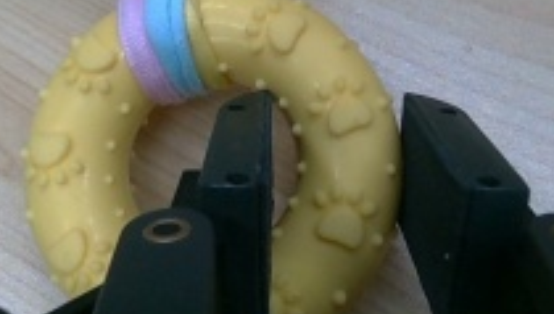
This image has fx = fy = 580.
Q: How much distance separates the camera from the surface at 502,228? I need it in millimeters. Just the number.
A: 72
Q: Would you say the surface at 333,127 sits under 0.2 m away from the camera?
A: Yep
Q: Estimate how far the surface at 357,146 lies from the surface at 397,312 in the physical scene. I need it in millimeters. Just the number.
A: 42
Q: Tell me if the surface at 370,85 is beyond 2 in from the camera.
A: Yep
